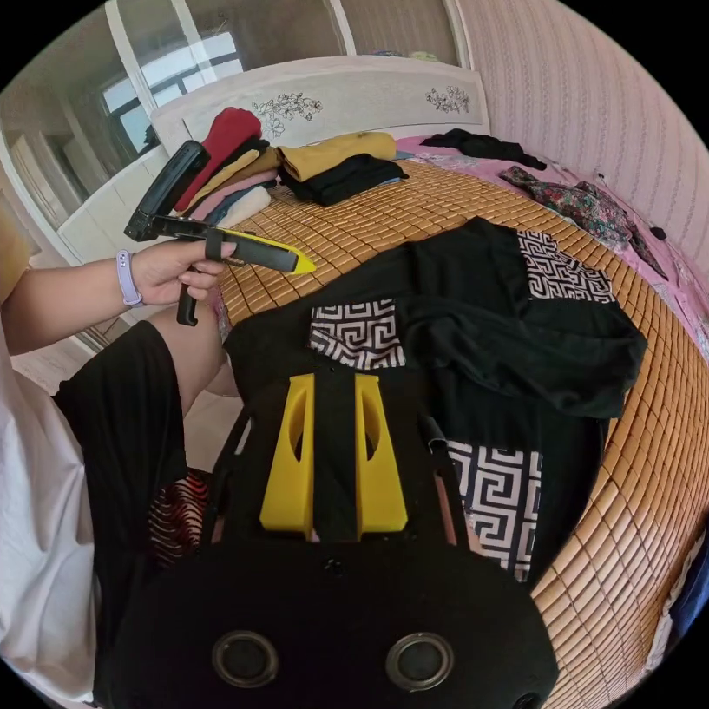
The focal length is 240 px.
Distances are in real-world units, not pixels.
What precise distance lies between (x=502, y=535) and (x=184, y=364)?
457mm

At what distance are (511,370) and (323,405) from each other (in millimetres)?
216

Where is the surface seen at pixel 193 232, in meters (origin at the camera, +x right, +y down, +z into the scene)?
(-0.153, -0.123, 0.189)

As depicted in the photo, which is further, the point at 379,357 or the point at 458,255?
the point at 458,255

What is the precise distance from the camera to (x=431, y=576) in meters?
0.038

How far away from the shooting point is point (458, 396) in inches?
9.43

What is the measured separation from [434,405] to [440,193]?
0.594m

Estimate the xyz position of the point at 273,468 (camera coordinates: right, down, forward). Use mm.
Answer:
(-25, 35, 68)

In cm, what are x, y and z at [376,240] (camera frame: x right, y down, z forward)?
(4.2, -21.2, 43.1)

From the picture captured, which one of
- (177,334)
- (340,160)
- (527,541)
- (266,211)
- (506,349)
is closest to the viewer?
(527,541)

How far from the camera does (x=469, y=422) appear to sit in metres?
0.221

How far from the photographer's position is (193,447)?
839 millimetres

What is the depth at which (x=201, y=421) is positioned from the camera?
90.3cm

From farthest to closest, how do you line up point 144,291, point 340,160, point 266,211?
point 266,211
point 340,160
point 144,291

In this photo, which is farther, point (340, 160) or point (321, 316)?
point (340, 160)

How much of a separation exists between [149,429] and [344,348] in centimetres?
28.2

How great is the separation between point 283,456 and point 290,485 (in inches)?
0.42

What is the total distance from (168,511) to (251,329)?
295 mm

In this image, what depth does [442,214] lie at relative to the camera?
0.470 metres

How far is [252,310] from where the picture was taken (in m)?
0.365

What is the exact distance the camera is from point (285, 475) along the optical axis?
6.6cm

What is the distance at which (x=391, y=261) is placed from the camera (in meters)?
0.373

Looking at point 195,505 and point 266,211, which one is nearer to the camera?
point 195,505
